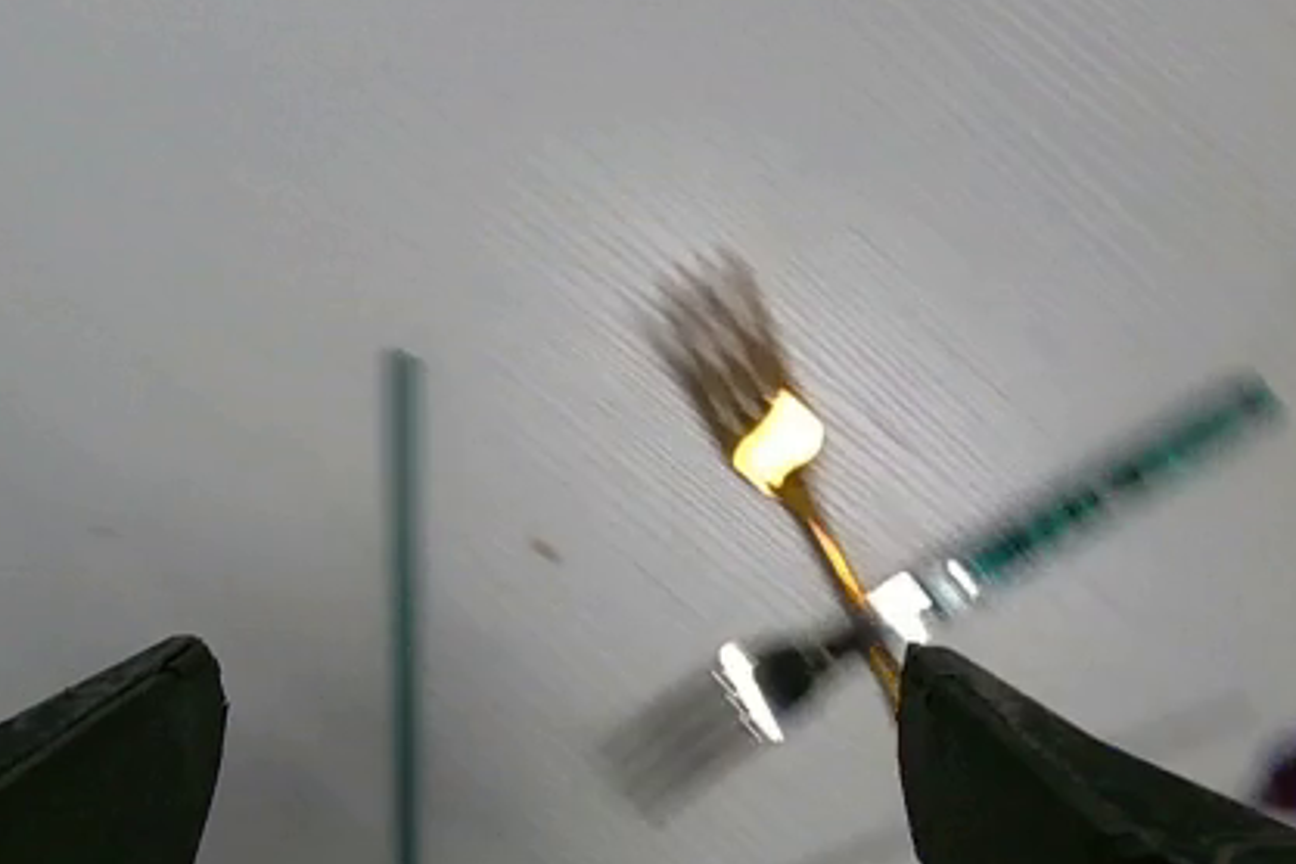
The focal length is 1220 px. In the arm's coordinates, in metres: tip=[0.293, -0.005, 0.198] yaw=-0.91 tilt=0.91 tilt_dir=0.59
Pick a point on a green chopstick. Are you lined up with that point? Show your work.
Green chopstick: at (399, 691)
Where the gripper would land if it went straight down: (519, 610)
Offset right in the picture ≈ -0.033 m
Offset up in the picture ≈ -0.023 m
Picture right, in the arm's axes = (cos(yaw), sin(yaw)) = (cos(-0.91), sin(-0.91)) = (0.614, -0.790)
Picture up, in the arm's axes = (-sin(yaw), cos(yaw)) = (0.790, 0.614)
Move = offset right × picture right + offset up × picture up = -0.033 × (0.614, -0.790) + (-0.023) × (0.790, 0.614) = (-0.038, 0.012) m
Target = tip + move = (0.293, -0.005) + (-0.038, 0.012) = (0.255, 0.007) m
Length of the move = √((-0.038)² + 0.012²) = 0.040 m
Lined up (within 0.02 m)? 0.040 ≥ 0.02, so no
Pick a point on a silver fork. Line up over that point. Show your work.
Silver fork: at (713, 719)
Where the gripper would land if it went straight down: (519, 610)
Offset right in the picture ≈ 0.054 m
Offset up in the picture ≈ -0.030 m
Picture right, in the arm's axes = (cos(yaw), sin(yaw)) = (cos(-0.91), sin(-0.91)) = (0.614, -0.790)
Picture up, in the arm's axes = (-sin(yaw), cos(yaw)) = (0.790, 0.614)
Move = offset right × picture right + offset up × picture up = 0.054 × (0.614, -0.790) + (-0.030) × (0.790, 0.614) = (0.009, -0.061) m
Target = tip + move = (0.293, -0.005) + (0.009, -0.061) = (0.302, -0.066) m
Length of the move = √(0.009² + (-0.061)²) = 0.062 m
Lined up to begin with (within 0.02 m)? 0.062 ≥ 0.02, so no
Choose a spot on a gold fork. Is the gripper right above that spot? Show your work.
Gold fork: at (784, 470)
Where the gripper would land if it went straight down: (519, 610)
Offset right in the picture ≈ 0.073 m
Offset up in the picture ≈ 0.039 m
Picture right, in the arm's axes = (cos(yaw), sin(yaw)) = (cos(-0.91), sin(-0.91)) = (0.614, -0.790)
Picture up, in the arm's axes = (-sin(yaw), cos(yaw)) = (0.790, 0.614)
Move = offset right × picture right + offset up × picture up = 0.073 × (0.614, -0.790) + 0.039 × (0.790, 0.614) = (0.076, -0.034) m
Target = tip + move = (0.293, -0.005) + (0.076, -0.034) = (0.369, -0.039) m
Length of the move = √(0.076² + (-0.034)²) = 0.083 m
Lined up (within 0.02 m)? 0.083 ≥ 0.02, so no
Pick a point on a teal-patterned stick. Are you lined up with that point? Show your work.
Teal-patterned stick: at (1120, 486)
Where the gripper would land if it went straight down: (519, 610)
Offset right in the picture ≈ 0.169 m
Offset up in the picture ≈ 0.035 m
Picture right, in the arm's axes = (cos(yaw), sin(yaw)) = (cos(-0.91), sin(-0.91)) = (0.614, -0.790)
Picture up, in the arm's axes = (-sin(yaw), cos(yaw)) = (0.790, 0.614)
Move = offset right × picture right + offset up × picture up = 0.169 × (0.614, -0.790) + 0.035 × (0.790, 0.614) = (0.131, -0.112) m
Target = tip + move = (0.293, -0.005) + (0.131, -0.112) = (0.424, -0.117) m
Length of the move = √(0.131² + (-0.112)²) = 0.172 m
Lined up (within 0.02 m)? 0.172 ≥ 0.02, so no
